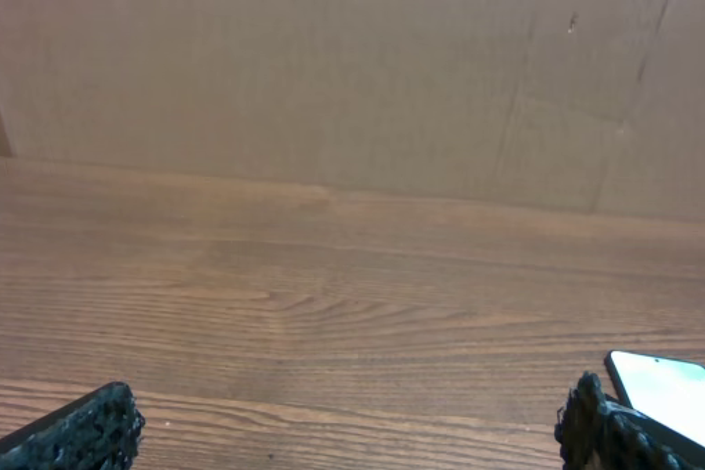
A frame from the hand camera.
Q1. Lateral offset direction of the phone relative to the TCP: left or right?
A1. Right.

Q2. Along the gripper's pointing direction, how far is the fingertip plane from the phone? Give it in cm.
A2. 18 cm.

